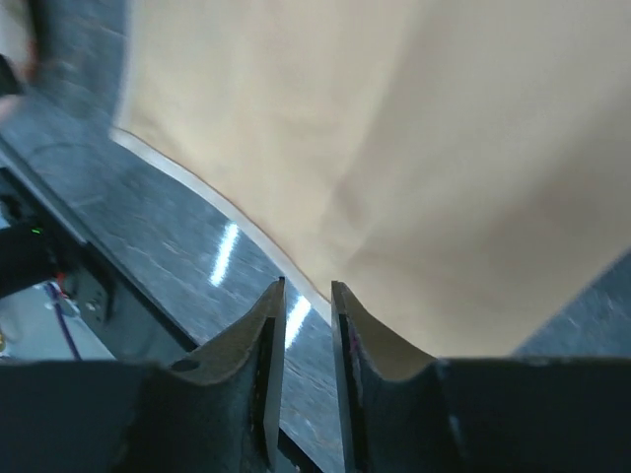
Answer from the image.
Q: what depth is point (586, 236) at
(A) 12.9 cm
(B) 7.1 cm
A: (A)
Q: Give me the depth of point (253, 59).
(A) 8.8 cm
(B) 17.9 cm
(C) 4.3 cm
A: (B)
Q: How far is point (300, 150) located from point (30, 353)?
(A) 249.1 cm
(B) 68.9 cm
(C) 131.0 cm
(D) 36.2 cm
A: (B)
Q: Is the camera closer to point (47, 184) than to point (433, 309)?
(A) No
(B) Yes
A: (A)
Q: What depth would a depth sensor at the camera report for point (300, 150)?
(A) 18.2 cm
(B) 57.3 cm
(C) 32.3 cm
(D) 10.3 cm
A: (A)
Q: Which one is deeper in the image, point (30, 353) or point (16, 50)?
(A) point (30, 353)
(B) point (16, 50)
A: (A)
